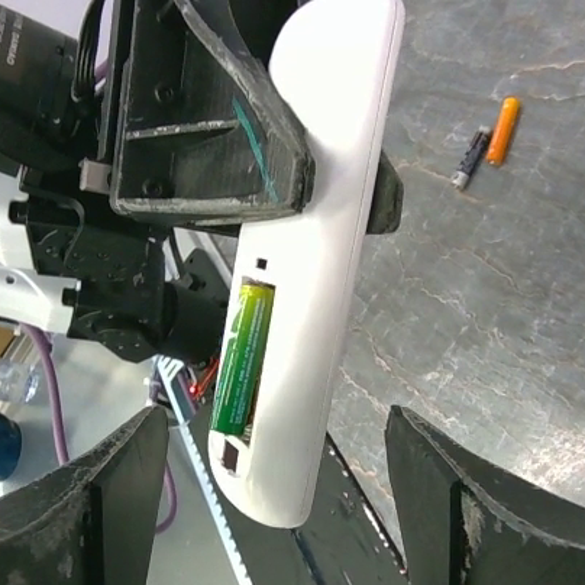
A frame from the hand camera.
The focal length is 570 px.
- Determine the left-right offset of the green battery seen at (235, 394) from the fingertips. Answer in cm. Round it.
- Left 1 cm.
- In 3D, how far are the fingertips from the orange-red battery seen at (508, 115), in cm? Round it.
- 31 cm.
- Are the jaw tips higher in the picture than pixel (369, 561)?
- Yes.
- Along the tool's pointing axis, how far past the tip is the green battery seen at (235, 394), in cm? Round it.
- 1 cm.
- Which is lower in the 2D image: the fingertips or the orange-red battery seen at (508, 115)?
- The fingertips.
